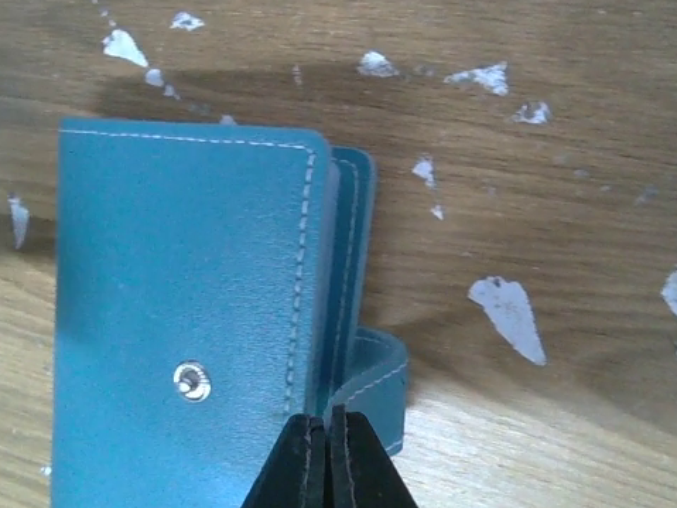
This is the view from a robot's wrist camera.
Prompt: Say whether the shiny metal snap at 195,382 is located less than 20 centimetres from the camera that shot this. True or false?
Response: True.

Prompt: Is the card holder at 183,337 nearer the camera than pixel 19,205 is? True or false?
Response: True.

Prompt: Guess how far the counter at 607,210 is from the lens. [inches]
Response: 4.5 inches.

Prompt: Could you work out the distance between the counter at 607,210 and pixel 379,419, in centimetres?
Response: 6.5 centimetres.

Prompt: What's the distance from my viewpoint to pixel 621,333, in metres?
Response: 0.118 metres.

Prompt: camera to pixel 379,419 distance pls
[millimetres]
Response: 118 millimetres.

